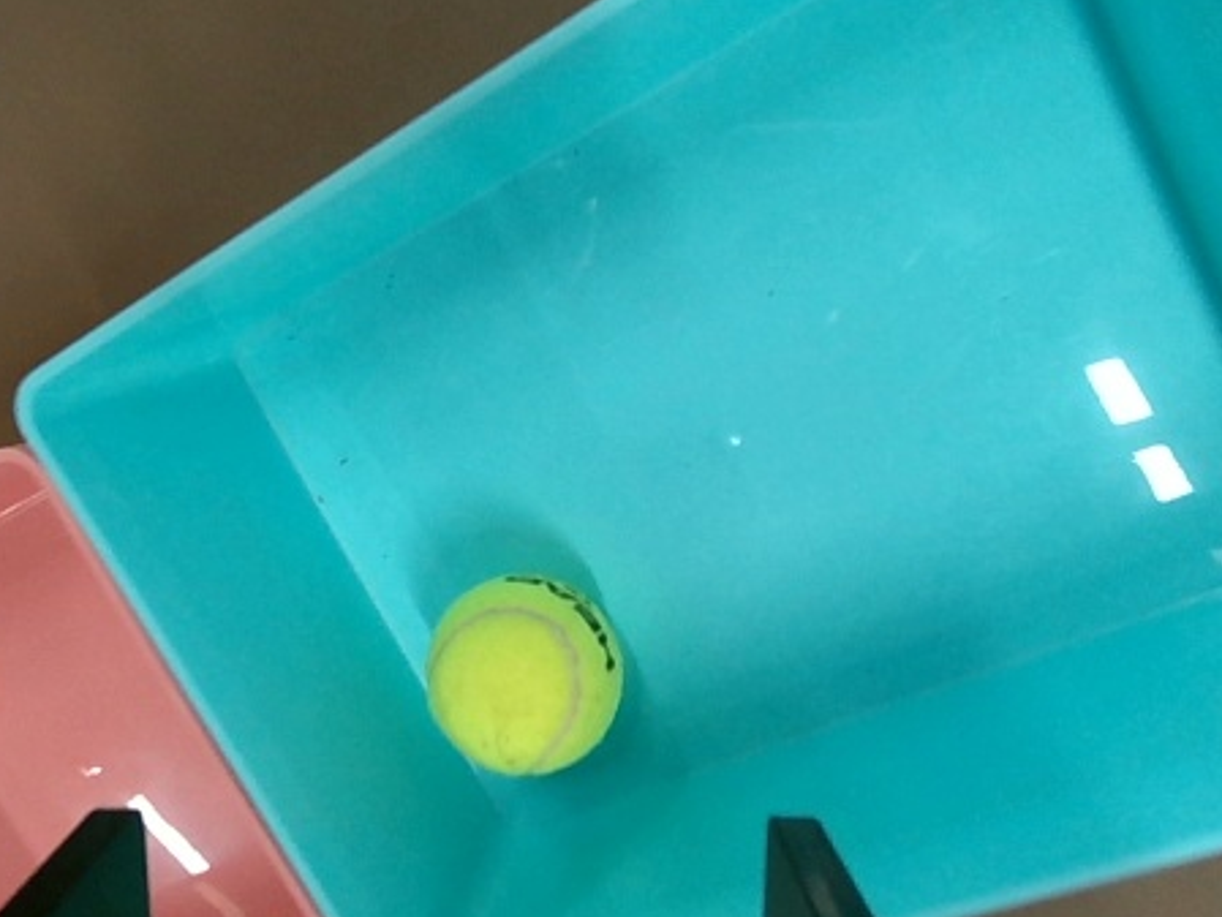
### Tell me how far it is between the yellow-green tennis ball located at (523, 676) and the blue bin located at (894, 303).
163 mm

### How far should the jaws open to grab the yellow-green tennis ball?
63 mm

